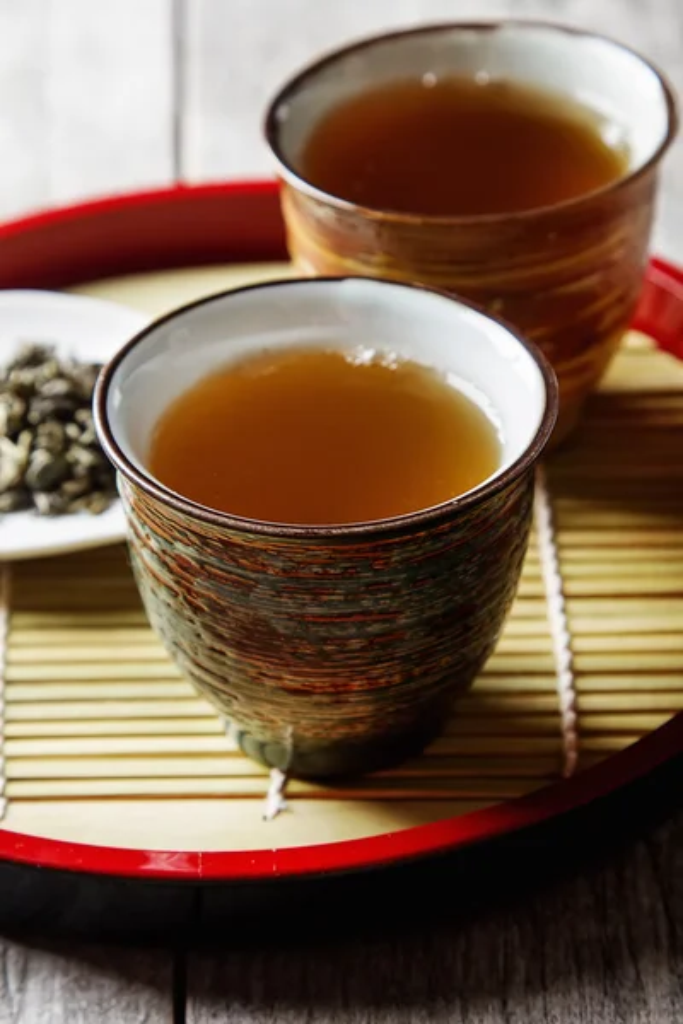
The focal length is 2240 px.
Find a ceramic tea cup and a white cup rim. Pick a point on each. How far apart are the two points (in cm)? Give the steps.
Ceramic tea cup: pixel (328, 587), depth ≈ 36.8 cm
White cup rim: pixel (320, 531), depth ≈ 35.8 cm
Offset in the image plane ≈ 0.9 cm
Depth offset = 36.8 - 35.8 = 1.0 cm
Straight-line distance = sqrt(offset in the image plane^2 + depth offset^2) = sqrt(0.9^2 + 1.0^2) = 1.3 cm
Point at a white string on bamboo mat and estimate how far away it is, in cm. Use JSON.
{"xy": [559, 623], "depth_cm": 45.3}
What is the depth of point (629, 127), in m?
0.498
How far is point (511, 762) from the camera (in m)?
0.419
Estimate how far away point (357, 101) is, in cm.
51.6
